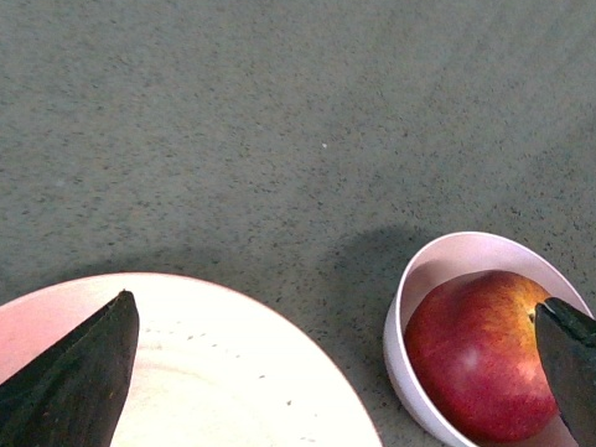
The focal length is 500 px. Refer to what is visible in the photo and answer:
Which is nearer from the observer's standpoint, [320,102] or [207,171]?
[207,171]

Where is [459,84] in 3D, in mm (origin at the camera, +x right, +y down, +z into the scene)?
(145, -125, 443)

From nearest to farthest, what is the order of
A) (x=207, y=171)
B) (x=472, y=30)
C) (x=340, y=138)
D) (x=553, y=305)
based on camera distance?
(x=553, y=305) < (x=207, y=171) < (x=340, y=138) < (x=472, y=30)

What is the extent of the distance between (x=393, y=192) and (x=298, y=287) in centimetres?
10.9

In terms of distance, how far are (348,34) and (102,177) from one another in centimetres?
26.4

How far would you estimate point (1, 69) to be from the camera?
1.053ft

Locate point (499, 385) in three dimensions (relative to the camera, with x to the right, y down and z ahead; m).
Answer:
(0.091, 0.073, 0.226)

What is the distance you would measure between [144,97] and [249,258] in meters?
0.143

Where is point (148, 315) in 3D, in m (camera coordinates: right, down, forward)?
(-0.073, 0.045, 0.242)

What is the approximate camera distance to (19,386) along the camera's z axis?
0.237ft

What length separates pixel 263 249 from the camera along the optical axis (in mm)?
295

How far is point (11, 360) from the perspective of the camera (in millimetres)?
217

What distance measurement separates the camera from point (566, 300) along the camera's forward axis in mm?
278

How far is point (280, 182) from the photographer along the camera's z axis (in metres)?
0.328

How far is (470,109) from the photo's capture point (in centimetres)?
42.6

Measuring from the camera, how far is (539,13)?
1.825ft

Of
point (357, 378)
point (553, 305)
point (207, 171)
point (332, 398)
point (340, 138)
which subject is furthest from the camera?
point (340, 138)

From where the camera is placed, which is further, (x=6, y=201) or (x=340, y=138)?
(x=340, y=138)

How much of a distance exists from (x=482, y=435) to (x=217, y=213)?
184mm

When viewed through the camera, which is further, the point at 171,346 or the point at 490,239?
the point at 490,239

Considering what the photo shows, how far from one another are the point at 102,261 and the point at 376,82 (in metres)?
0.266

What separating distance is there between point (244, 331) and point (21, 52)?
254mm

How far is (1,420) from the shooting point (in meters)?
0.066
